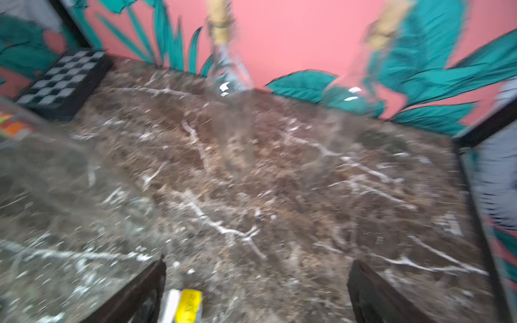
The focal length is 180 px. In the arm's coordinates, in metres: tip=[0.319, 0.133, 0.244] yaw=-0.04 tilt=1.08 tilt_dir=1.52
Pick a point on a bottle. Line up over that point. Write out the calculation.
Bottle: pixel (230, 86)
Spot straight below the gripper: (254, 293)
Error right in the picture ≈ -0.033 m
Error up in the picture ≈ 0.185 m
Picture right, in the arm's axes = (cos(yaw), sin(yaw)) = (cos(-0.04), sin(-0.04)) = (0.999, -0.040)
Picture up, in the arm's axes = (-sin(yaw), cos(yaw)) = (0.040, 0.999)
Move = error right × picture right + error up × picture up = -0.033 × (0.999, -0.040) + 0.185 × (0.040, 0.999) = (-0.026, 0.186) m
Target = tip + move = (0.319, 0.133) + (-0.026, 0.186) = (0.293, 0.319) m
Distance to move = √((-0.026)² + 0.186²) = 0.188 m
Already lined up (within 0.02 m)? 0.188 ≥ 0.02, so no
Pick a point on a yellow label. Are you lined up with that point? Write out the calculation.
Yellow label: pixel (189, 310)
Spot straight below the gripper: (254, 293)
Error right in the picture ≈ -0.091 m
Error up in the picture ≈ -0.021 m
Picture right, in the arm's axes = (cos(yaw), sin(yaw)) = (cos(-0.04), sin(-0.04)) = (0.999, -0.040)
Picture up, in the arm's axes = (-sin(yaw), cos(yaw)) = (0.040, 0.999)
Move = error right × picture right + error up × picture up = -0.091 × (0.999, -0.040) + (-0.021) × (0.040, 0.999) = (-0.092, -0.017) m
Target = tip + move = (0.319, 0.133) + (-0.092, -0.017) = (0.227, 0.116) m
Distance to move = √((-0.092)² + (-0.017)²) = 0.094 m
Lined up (within 0.02 m)? 0.094 ≥ 0.02, so no
